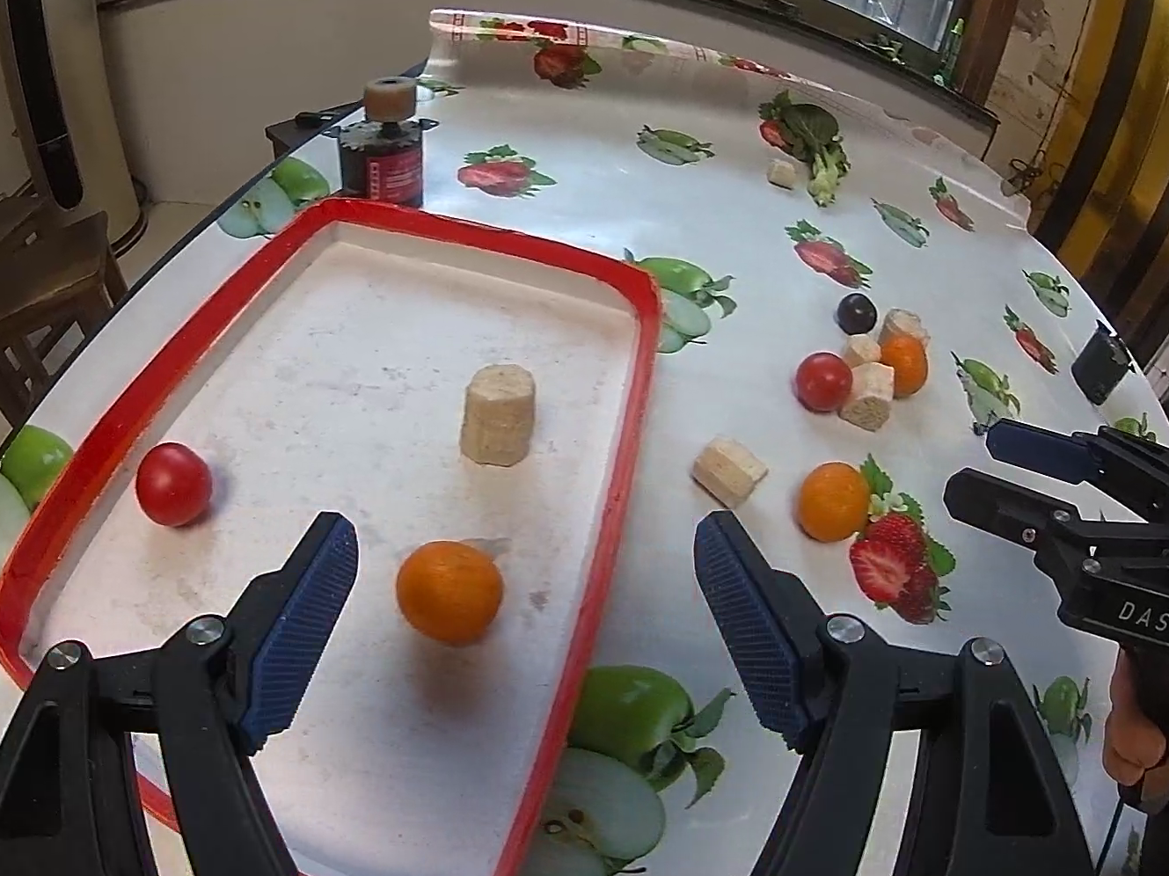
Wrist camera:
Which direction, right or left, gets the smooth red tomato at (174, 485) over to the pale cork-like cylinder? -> right
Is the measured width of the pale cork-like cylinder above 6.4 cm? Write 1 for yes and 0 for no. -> 0
